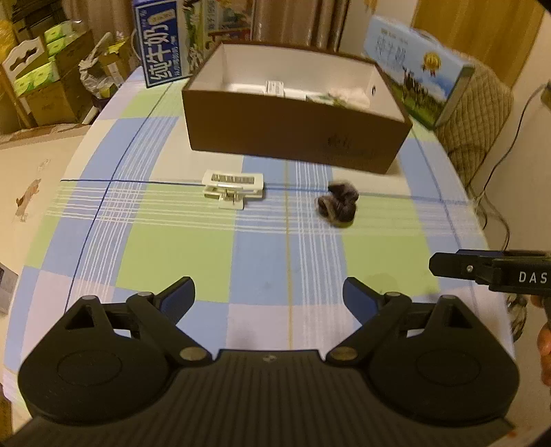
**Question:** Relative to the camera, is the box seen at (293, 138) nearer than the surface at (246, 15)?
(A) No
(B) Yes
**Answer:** (B)

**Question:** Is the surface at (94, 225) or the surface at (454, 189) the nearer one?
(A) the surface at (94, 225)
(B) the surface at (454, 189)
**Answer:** (A)

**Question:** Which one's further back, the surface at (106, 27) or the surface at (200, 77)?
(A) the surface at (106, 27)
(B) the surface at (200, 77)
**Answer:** (A)

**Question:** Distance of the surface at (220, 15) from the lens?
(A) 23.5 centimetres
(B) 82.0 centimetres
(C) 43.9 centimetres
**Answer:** (C)

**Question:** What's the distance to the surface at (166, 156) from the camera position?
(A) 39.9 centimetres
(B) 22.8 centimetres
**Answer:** (A)

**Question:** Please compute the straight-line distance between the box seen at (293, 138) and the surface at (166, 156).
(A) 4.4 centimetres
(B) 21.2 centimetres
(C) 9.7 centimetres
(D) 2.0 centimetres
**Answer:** (B)

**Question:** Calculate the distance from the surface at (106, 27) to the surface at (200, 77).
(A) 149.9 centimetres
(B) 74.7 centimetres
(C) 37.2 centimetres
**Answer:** (A)

